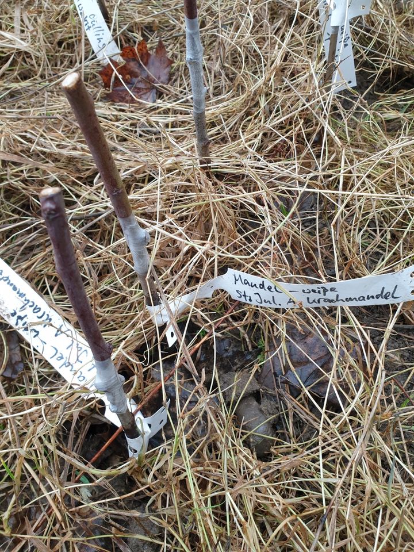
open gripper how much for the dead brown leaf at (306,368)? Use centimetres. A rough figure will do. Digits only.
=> 6
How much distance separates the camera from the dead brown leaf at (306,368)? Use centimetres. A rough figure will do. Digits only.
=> 50
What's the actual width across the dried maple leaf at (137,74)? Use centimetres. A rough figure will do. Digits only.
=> 8
